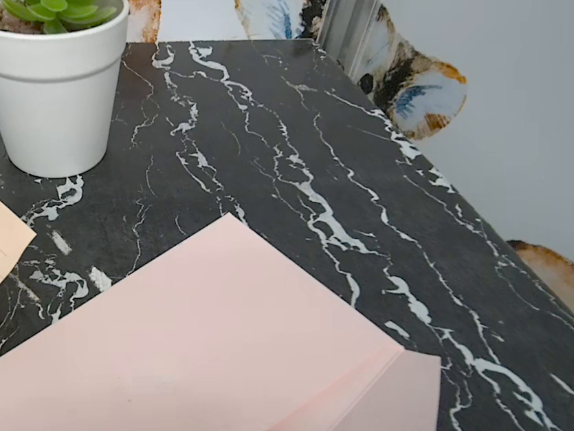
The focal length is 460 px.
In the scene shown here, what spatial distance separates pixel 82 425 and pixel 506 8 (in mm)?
380

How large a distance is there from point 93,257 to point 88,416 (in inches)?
3.29

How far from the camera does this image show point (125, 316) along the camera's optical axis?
0.202 meters

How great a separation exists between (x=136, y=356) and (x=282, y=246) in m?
0.108

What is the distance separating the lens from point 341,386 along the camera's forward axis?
212 millimetres

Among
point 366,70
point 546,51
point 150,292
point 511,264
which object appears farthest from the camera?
point 366,70

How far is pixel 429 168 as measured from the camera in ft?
1.201

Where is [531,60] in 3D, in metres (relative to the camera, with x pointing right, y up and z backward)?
(0.150, 0.094, -0.380)

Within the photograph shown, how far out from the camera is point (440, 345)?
0.249 meters

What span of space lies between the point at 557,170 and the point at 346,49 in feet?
0.764

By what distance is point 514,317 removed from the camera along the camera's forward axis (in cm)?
27.8

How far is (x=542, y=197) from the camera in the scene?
375 millimetres

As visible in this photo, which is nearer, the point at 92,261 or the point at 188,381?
the point at 188,381

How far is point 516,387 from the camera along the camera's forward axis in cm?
24.3

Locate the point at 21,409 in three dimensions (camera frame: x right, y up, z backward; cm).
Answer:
(-10.1, -7.1, -15.6)

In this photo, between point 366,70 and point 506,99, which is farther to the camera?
point 366,70

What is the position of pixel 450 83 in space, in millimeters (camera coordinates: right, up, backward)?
(119, 96, -436)

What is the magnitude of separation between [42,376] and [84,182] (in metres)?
0.128

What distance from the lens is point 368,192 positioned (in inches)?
12.89

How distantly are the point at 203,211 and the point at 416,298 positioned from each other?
11.8 cm

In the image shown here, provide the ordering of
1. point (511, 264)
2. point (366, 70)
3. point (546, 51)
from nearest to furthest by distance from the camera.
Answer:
point (511, 264), point (546, 51), point (366, 70)

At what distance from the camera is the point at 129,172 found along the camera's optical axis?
0.281 meters
